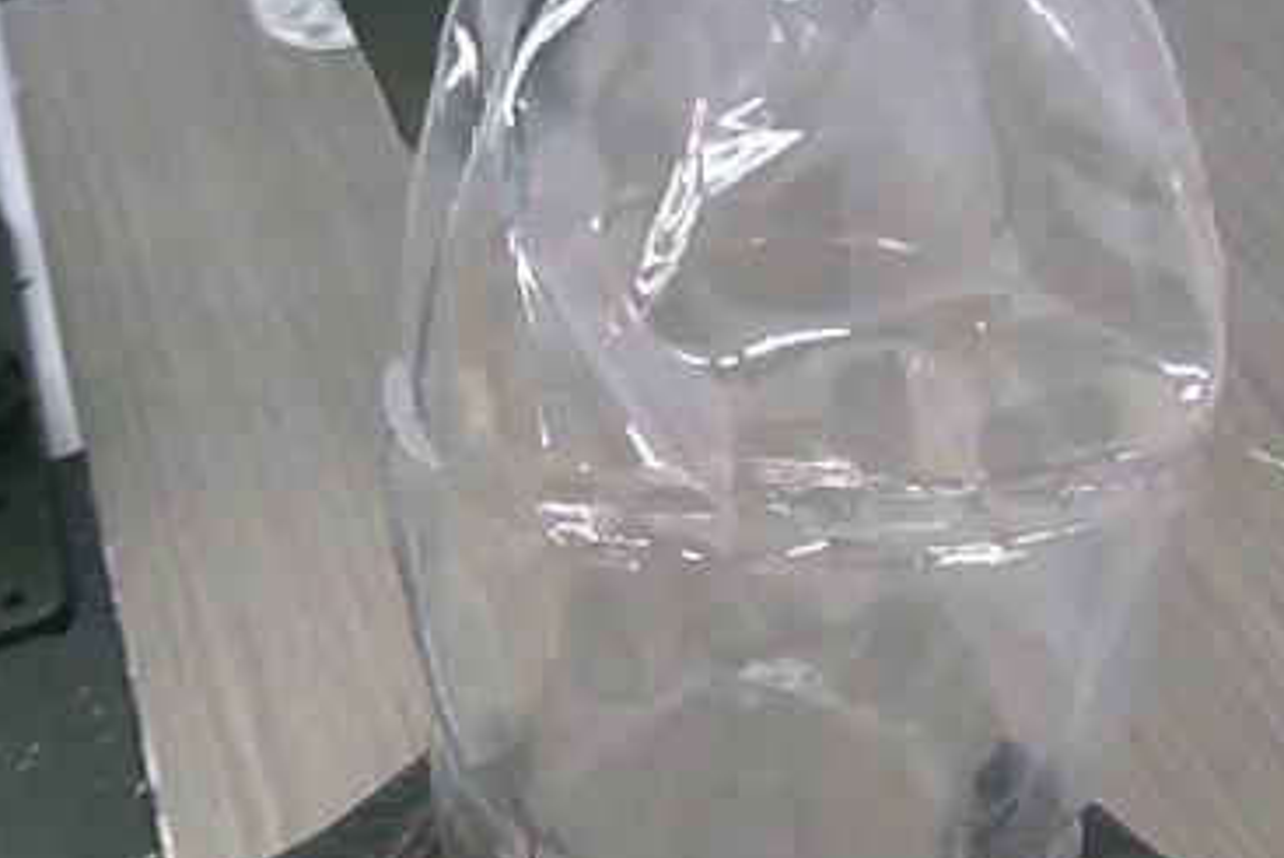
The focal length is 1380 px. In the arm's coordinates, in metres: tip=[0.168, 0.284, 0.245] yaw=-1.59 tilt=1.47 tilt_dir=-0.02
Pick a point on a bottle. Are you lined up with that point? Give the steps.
Bottle: at (802, 390)
Where the gripper would land if it went straight down: (745, 766)
Gap right in the image ~ 0.003 m
Gap up in the image ~ -0.016 m (as if seen from straight overhead; perspective puts the point's pixel above the landing spot)
Image right, in the arm's axes = (cos(yaw), sin(yaw)) = (cos(-1.59), sin(-1.59)) = (-0.019, -1.000)
Image up, in the arm's axes = (-sin(yaw), cos(yaw)) = (1.000, -0.019)
Move = gap right * image right + gap up * image up = 0.003 * (-0.019, -1.000) + (-0.016) * (1.000, -0.019) = (-0.016, -0.003) m
Target = tip + move = (0.168, 0.284) + (-0.016, -0.003) = (0.152, 0.281) m
Length of the move = sqrt((-0.016)**2 + (-0.003)**2) = 0.016 m
Lined up (within 0.02 m)? 0.016 < 0.02, so yes
